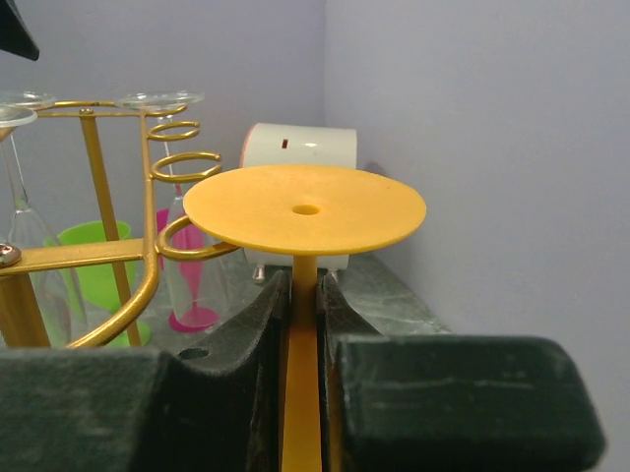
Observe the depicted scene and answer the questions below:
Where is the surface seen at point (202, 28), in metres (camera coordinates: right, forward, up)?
(-0.219, 0.699, 0.374)

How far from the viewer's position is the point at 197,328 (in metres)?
0.56

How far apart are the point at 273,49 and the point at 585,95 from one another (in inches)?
23.06

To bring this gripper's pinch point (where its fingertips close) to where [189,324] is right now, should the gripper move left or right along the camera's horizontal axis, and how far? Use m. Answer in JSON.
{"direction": "left", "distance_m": 0.192}

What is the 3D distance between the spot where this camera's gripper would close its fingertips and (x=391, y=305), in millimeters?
504

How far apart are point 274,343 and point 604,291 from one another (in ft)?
1.30

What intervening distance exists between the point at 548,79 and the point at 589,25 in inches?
2.09

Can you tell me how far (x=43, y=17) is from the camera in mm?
608

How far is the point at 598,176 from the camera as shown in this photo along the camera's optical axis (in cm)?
35.0

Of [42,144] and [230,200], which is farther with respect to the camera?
[42,144]

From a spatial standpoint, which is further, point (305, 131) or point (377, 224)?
point (305, 131)

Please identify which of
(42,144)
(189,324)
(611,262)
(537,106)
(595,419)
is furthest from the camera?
(42,144)

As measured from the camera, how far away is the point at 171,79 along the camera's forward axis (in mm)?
714

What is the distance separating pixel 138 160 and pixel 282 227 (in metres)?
0.74

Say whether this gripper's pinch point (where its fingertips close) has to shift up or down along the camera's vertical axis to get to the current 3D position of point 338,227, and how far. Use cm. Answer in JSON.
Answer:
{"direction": "up", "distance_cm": 1.8}

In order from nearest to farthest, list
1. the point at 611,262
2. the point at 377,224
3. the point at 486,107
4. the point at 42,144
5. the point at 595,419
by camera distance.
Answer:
the point at 595,419, the point at 377,224, the point at 611,262, the point at 486,107, the point at 42,144

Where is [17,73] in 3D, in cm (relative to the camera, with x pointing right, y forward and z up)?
(-49.6, 62.3, 26.0)

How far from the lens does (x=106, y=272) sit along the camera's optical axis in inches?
18.35

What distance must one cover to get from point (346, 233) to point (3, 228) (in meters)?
0.85

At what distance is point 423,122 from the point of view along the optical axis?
0.57m

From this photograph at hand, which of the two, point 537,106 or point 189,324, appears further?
point 189,324

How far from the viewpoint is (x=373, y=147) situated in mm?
709

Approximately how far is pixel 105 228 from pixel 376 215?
294mm

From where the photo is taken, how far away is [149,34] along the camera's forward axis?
671 mm

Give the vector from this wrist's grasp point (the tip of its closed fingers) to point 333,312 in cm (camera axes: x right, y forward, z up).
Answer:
(0.6, -4.8, -0.4)

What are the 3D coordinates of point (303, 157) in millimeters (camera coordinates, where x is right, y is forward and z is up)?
(-27, 570, 111)

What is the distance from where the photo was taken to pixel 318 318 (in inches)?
4.54
